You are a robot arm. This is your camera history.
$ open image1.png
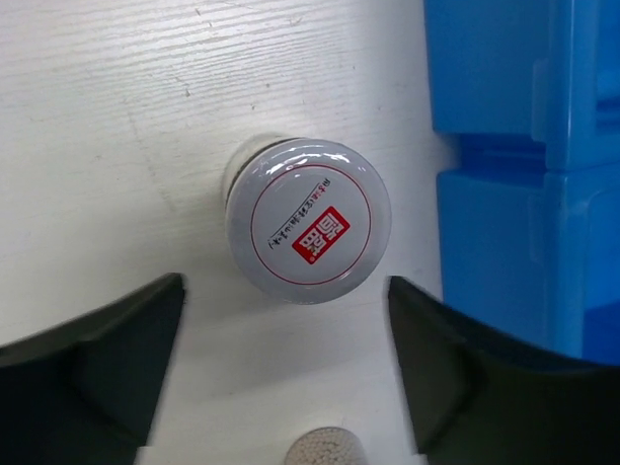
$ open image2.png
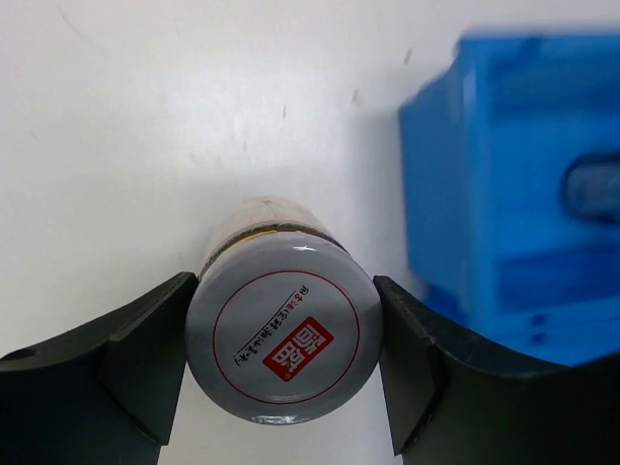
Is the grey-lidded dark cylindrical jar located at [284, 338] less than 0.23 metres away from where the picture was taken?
Yep
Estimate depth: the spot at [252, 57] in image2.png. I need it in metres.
0.278 metres
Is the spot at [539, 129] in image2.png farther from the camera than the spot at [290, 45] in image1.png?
Yep
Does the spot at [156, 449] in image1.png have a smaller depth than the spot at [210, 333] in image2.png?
Nope
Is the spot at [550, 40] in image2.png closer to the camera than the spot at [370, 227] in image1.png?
Nope
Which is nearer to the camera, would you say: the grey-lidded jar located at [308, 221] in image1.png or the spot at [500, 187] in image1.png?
The grey-lidded jar located at [308, 221] in image1.png
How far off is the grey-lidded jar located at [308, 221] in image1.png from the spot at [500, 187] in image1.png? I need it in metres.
0.101 metres
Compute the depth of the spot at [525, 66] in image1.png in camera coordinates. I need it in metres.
0.153 metres
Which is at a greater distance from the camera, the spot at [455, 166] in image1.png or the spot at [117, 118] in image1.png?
The spot at [455, 166] in image1.png
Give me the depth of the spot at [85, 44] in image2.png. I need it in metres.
0.258 metres
